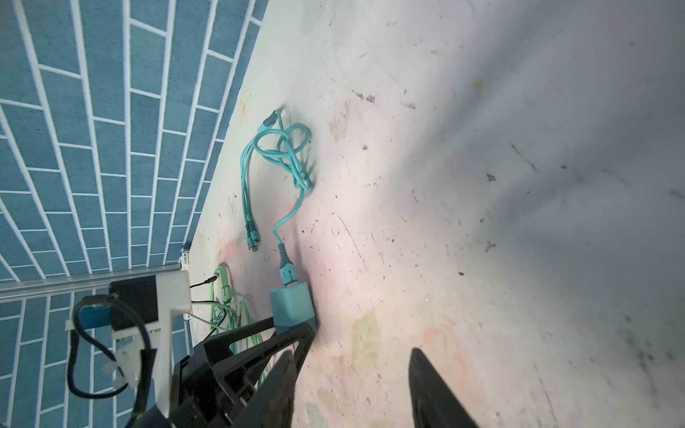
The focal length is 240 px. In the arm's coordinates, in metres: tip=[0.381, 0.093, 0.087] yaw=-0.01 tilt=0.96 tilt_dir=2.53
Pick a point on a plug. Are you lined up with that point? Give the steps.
Plug: pixel (289, 274)
Where the gripper would land if it went straight down: (441, 316)
Gap right in the image ≈ -0.158 m
Gap up in the image ≈ 0.003 m
Image right, in the arm's axes = (cos(yaw), sin(yaw)) = (cos(-0.01), sin(-0.01)) = (1.000, -0.010)
Image up, in the arm's axes = (-sin(yaw), cos(yaw)) = (0.010, 1.000)
Move = gap right * image right + gap up * image up = -0.158 * (1.000, -0.010) + 0.003 * (0.010, 1.000) = (-0.158, 0.005) m
Goal = tip + move = (0.381, 0.093) + (-0.158, 0.005) = (0.223, 0.098) m
Distance to move = sqrt((-0.158)^2 + 0.005^2) = 0.158 m
Lined up (within 0.02 m)? 0.158 >= 0.02, so no
